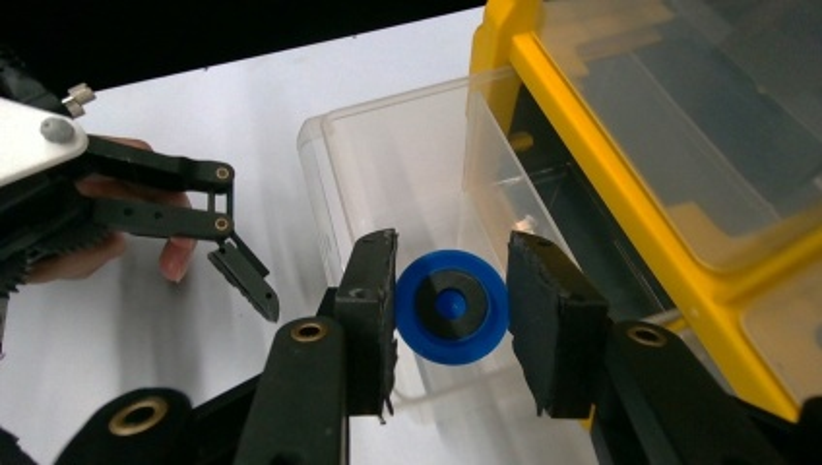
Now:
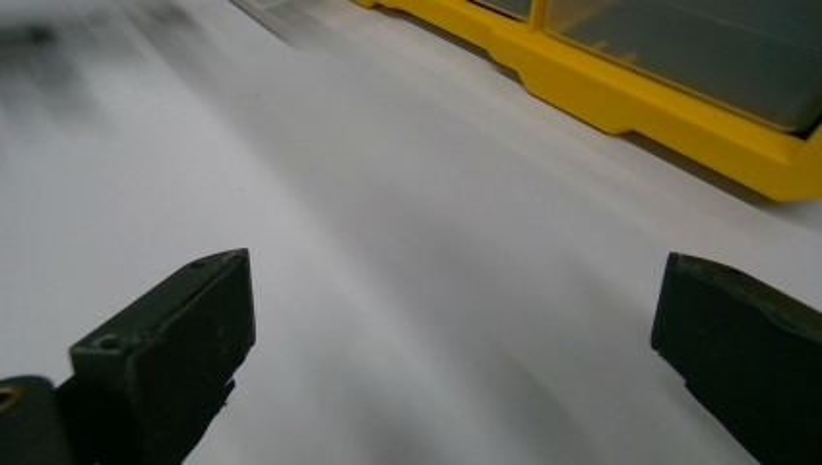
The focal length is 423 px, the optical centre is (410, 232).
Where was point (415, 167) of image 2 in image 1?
out of view
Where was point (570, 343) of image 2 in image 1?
out of view
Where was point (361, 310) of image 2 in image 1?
out of view
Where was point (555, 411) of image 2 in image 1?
out of view
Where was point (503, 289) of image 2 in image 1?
out of view
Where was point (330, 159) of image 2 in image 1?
out of view
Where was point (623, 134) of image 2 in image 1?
out of view
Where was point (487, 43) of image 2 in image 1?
out of view
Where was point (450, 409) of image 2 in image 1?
out of view
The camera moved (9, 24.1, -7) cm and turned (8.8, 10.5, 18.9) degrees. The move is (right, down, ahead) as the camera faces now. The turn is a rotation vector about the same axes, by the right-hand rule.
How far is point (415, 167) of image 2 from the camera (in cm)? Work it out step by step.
Match in image 1: out of view, so can't triangulate
Estimated depth ~ 18.6 cm
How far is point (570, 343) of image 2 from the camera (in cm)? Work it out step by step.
Match in image 1: out of view, so can't triangulate
Estimated depth ~ 13.2 cm
